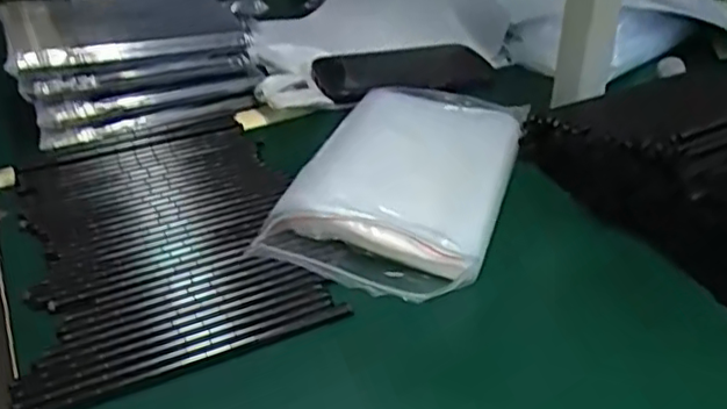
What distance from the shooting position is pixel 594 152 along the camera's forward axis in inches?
19.54

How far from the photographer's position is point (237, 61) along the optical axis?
60.2 cm

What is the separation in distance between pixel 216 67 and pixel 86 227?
20.2cm

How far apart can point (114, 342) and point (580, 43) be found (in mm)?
397

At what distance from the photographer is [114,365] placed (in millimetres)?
369

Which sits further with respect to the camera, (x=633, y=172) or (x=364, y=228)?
(x=633, y=172)

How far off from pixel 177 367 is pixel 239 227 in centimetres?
12.5

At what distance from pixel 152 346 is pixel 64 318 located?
0.06m

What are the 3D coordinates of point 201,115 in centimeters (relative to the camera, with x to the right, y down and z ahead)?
(-14.6, -8.0, 61.7)

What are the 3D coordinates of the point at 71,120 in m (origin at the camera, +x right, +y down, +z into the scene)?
(-0.241, -0.070, 0.565)

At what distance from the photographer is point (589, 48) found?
53.5 cm

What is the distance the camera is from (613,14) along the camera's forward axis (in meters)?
0.53

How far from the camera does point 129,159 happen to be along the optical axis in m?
0.56

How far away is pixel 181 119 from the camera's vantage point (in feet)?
1.99

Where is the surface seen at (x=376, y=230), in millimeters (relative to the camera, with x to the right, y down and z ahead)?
(8, 16, 416)

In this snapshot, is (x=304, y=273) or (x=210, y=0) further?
(x=210, y=0)

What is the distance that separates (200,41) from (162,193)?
0.481ft

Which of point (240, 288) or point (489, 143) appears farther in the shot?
point (489, 143)

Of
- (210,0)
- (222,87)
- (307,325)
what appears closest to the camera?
(307,325)

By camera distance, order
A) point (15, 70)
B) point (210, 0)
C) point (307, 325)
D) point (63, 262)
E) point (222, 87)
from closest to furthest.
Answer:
point (307, 325) < point (63, 262) < point (15, 70) < point (222, 87) < point (210, 0)

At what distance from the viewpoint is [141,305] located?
410 mm

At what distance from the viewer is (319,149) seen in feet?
1.64

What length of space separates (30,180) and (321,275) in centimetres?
25.4
